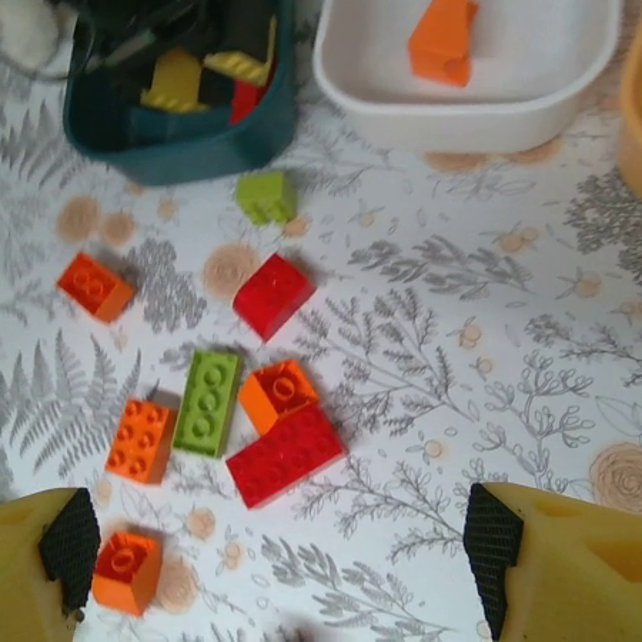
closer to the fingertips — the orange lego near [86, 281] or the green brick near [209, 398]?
the green brick

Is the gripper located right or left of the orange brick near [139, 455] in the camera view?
right

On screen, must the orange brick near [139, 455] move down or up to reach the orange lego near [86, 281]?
up

